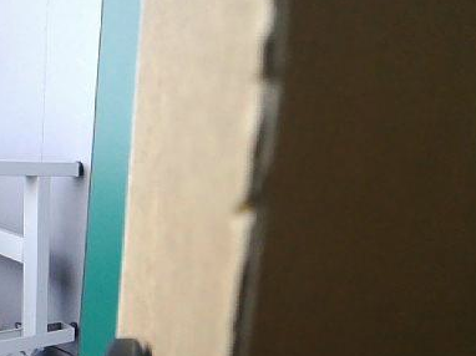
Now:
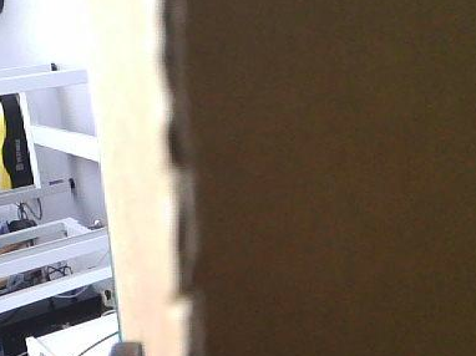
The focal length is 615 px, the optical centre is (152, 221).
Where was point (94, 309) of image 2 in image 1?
out of view
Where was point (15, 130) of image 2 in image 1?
out of view
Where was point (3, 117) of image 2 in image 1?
out of view
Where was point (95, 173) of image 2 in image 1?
[0, 270]
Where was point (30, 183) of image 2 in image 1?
out of view
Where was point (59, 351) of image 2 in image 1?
out of view
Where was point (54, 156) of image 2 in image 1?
out of view
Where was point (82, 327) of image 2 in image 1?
out of view
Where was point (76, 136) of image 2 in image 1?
out of view
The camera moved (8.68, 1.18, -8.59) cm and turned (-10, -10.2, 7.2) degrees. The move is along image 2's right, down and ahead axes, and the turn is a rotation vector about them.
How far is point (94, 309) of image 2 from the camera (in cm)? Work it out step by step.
Match in image 1: out of view, so can't triangulate
Estimated depth ≈ 235.0 cm
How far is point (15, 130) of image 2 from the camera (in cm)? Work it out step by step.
Match in image 1: out of view, so can't triangulate
Estimated depth ≈ 337.4 cm
